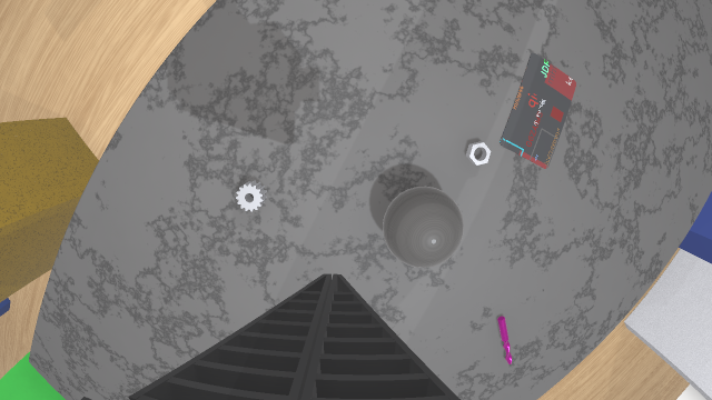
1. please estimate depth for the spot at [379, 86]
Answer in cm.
About 22.5 centimetres.
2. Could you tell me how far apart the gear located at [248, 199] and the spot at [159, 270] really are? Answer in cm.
About 12.0 centimetres.
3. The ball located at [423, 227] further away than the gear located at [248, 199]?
No.
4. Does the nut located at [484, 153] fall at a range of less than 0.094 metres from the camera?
No.
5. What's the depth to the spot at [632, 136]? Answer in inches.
About 9.4 inches.
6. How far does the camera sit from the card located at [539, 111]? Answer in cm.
About 23.2 centimetres.
